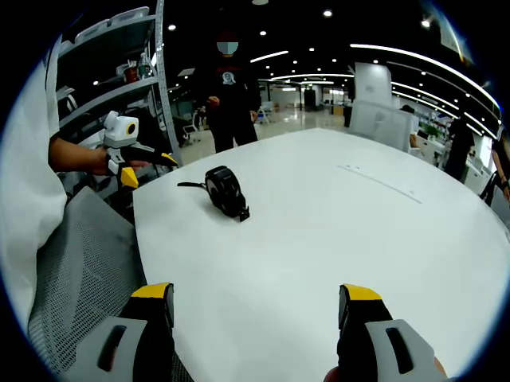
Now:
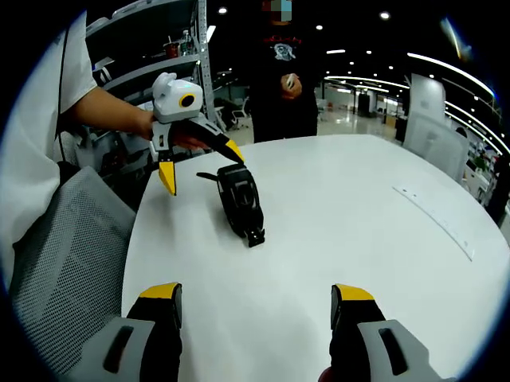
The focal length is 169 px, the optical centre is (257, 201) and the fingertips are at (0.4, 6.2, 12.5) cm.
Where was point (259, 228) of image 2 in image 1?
[244, 207]
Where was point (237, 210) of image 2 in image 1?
[227, 196]
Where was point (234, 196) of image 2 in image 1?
[224, 186]
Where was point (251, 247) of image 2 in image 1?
[241, 221]
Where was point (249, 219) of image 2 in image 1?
[236, 202]
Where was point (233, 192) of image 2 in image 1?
[223, 184]
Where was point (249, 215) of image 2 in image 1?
[235, 199]
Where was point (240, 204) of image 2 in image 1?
[229, 191]
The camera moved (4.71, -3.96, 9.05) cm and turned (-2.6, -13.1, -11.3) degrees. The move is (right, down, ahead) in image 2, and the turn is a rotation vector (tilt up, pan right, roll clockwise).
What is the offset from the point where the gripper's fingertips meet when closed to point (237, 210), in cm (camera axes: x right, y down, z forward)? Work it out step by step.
In image 1: (227, 196)
Lens distortion: small
Without the rotation = (227, 196) rotated by (2.6, 13.1, 11.3) degrees = (268, 187)
Parallax in x = 268 − 237 = 31 px
Pixels from centre = 268 − 257 = 11 px
Depth = (focal length × move right − pixels from centre × move ahead) / parallax = (169 × 4.71 − 11 × 9.05) / 31 = (795.99 − 99.55) / 31 = 696.44 / 31 = 22.5 cm
Right of the camera = (x − centre x) × depth / focal length = (237 − 257) × 22.5 / 169 = -2.7 cm
Down from the camera = (y − centre y) × depth / focal length = (210 − 201) × 22.5 / 169 = 1.2 cm
Offset = (right, down, depth) − fingertips = (-2.7, 1.2, 22.5) − (0.4, 6.2, 12.5) = (-3.1, -5.0, 10.0) cm
Between the fingers? no
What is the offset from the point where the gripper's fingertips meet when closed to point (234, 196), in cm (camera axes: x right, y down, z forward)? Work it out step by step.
In image 1: (224, 186)
Lens distortion: small
Without the rotation = (224, 186) rotated by (2.6, 13.1, 11.3) degrees = (267, 176)
Parallax in x = 267 − 234 = 33 px
Pixels from centre = 267 − 257 = 10 px
Depth = (focal length × move right − pixels from centre × move ahead) / parallax = (169 × 4.71 − 10 × 9.05) / 33 = (795.99 − 90.5) / 33 = 705.49 / 33 = 21.4 cm
Right of the camera = (x − centre x) × depth / focal length = (234 − 257) × 21.4 / 169 = -2.9 cm
Down from the camera = (y − centre y) × depth / focal length = (196 − 201) × 21.4 / 169 = -0.6 cm
Offset = (right, down, depth) − fingertips = (-2.9, -0.6, 21.4) − (0.4, 6.2, 12.5) = (-3.3, -6.8, 8.9) cm
Between the fingers? no
